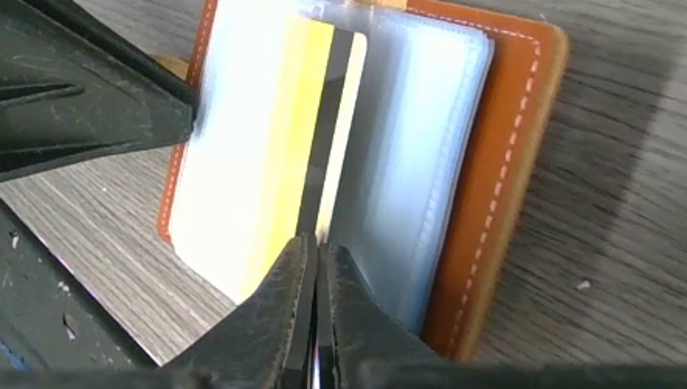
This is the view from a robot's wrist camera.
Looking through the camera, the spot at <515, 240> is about 16 centimetres away.
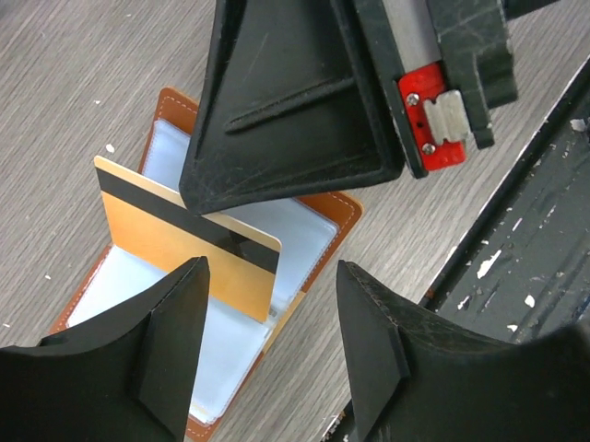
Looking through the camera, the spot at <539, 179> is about 22 centimetres away.
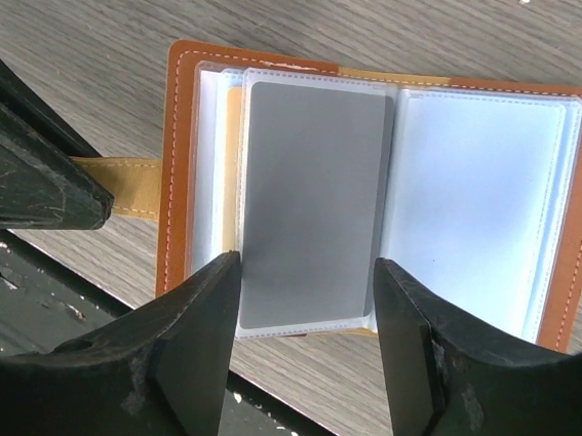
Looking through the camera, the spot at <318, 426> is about 20 centimetres away.
